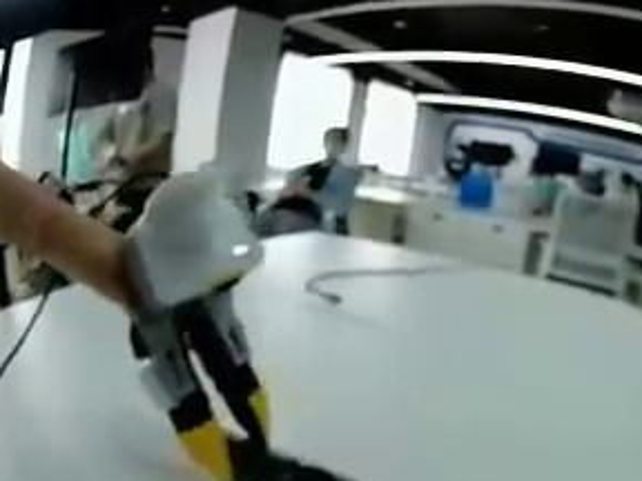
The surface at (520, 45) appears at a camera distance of 4.31 m.
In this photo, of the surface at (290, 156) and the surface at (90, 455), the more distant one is the surface at (290, 156).
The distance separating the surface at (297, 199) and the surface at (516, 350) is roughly 2.51 m.
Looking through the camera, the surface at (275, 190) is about 3.63 m away.
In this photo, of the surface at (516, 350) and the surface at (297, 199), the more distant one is the surface at (297, 199).
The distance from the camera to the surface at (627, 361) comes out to 0.56 m.
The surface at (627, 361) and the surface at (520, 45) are 4.61 m apart.
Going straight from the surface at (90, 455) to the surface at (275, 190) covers 3.34 m.
